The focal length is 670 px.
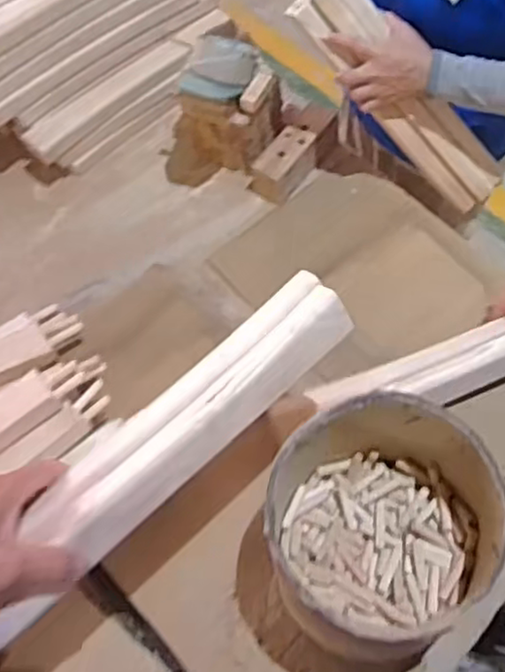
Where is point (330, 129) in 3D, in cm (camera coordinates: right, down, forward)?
(11.7, -30.9, 97.5)

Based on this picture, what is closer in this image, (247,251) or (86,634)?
(86,634)

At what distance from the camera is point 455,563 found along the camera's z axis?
2.206 feet

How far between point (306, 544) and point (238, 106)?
551mm

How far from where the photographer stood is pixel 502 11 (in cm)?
71.7

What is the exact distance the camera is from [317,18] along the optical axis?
77.8 centimetres

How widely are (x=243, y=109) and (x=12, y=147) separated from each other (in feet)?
1.249

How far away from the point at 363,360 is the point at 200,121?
1.288ft

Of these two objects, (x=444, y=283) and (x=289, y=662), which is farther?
(x=444, y=283)

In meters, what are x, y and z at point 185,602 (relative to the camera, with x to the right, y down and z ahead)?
(-0.065, 0.276, 0.744)

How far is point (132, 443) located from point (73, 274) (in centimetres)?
42.2

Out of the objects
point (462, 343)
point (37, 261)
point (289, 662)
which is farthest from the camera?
point (37, 261)

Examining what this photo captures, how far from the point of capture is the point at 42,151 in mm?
970

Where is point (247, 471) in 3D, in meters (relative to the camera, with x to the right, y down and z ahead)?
(-0.002, 0.152, 0.786)

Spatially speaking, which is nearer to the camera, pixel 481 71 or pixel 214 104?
pixel 481 71

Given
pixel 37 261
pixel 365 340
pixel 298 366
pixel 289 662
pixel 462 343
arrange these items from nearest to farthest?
pixel 298 366
pixel 289 662
pixel 462 343
pixel 365 340
pixel 37 261

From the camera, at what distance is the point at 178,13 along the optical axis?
3.316 ft

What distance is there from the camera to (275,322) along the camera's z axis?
1.963 ft

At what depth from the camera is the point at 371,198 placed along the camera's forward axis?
95.4 centimetres

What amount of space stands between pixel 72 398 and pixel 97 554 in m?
0.287

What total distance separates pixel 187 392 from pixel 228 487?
9.24 inches

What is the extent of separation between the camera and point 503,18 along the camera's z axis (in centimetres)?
72.3

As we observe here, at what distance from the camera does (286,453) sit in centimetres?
60.9
